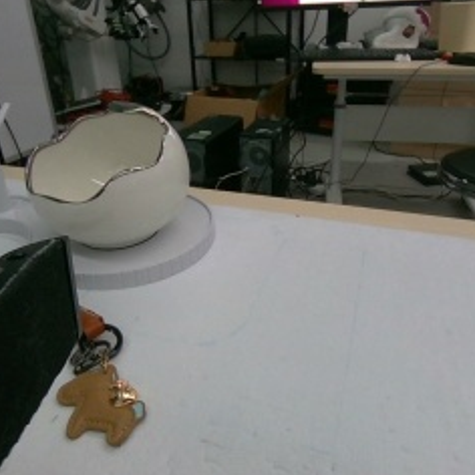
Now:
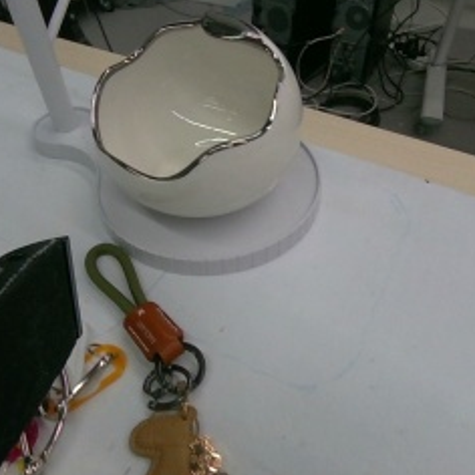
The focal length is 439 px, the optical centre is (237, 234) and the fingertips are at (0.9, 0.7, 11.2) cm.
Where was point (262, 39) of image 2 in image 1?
[151, 112]
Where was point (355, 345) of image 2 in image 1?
[245, 313]
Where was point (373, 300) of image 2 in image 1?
[258, 287]
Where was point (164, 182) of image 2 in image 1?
[83, 204]
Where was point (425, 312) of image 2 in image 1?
[299, 289]
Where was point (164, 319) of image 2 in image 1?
[87, 310]
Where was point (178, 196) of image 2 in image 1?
[96, 221]
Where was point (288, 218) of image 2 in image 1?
[188, 240]
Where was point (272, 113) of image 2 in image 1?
[162, 151]
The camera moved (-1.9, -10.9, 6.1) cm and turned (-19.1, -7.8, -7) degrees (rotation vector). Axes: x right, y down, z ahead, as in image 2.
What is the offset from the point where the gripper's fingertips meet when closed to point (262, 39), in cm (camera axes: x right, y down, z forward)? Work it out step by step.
Match in image 1: (151, 112)
Lens distortion: small
With the camera's turn undone = (151, 112) rotated by (19.1, 7.8, 7) degrees = (231, -73)
Disparity in y = -73 − 39 = -112 px
Pixels from centre = -73 − 234 = -307 px
Depth = (focal length × move down − pixels from centre × move ahead) / disparity = (439 × (-10.9) − (-307) × 6.1) / (-112) = (-4785.1 − (-1872.7)) / (-112) = -2912.4 / (-112) = 26.0 cm
Right of the camera = (x − centre x) × depth / focal length = (262 − 237) × 26.0 / 439 = 1.5 cm
Down from the camera = (y − centre y) × depth / focal length = (39 − 234) × 26.0 / 439 = -11.5 cm
Offset = (right, down, depth) − fingertips = (1.5, -11.5, 26.0) − (0.9, 0.7, 11.2) = (0.6, -12.2, 14.8) cm
Would the fingertips close on that exact spot? no
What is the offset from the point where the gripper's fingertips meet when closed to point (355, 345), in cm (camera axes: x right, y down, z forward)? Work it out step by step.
Match in image 1: (245, 313)
Lens distortion: small
With the camera's turn undone = (245, 313) rotated by (19.1, 7.8, 7) degrees = (305, 170)
Disparity in y = 170 − 345 = -175 px
Pixels from centre = 170 − 234 = -64 px
Depth = (focal length × move down − pixels from centre × move ahead) / disparity = (439 × (-10.9) − (-64) × 6.1) / (-175) = (-4785.1 − (-390.4)) / (-175) = -4394.7 / (-175) = 25.1 cm
Right of the camera = (x − centre x) × depth / focal length = (355 − 237) × 25.1 / 439 = 6.7 cm
Down from the camera = (y − centre y) × depth / focal length = (345 − 234) × 25.1 / 439 = 6.3 cm
Offset = (right, down, depth) − fingertips = (6.7, 6.3, 25.1) − (0.9, 0.7, 11.2) = (5.8, 5.6, 13.9) cm
Would the fingertips close on that exact spot? no
